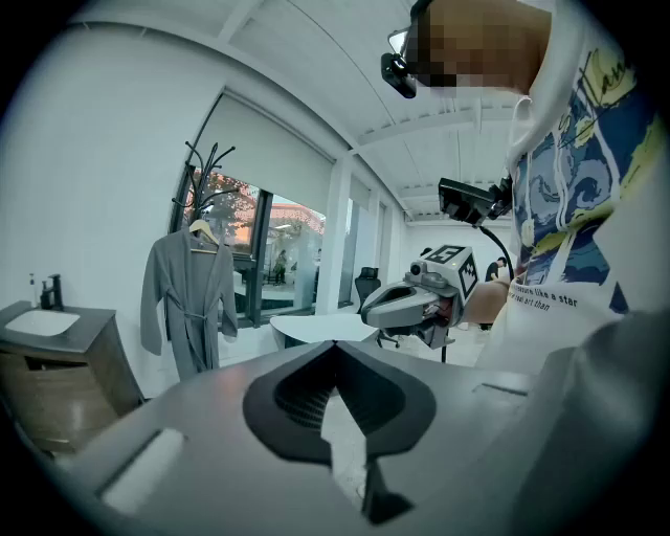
How far back from the lens is the spot at pixel 461,341?
roughly 7.0 feet

How far does the spot at pixel 465,165 sit from the spot at pixel 251,273?
roughly 10.6 feet

Tell me how far it is between the spot at pixel 461,341 and the spot at pixel 325,246.
roughly 9.1 feet

In this photo, does the spot at pixel 465,165 lie less than 3.4 feet from the point the shot was taken from?
no

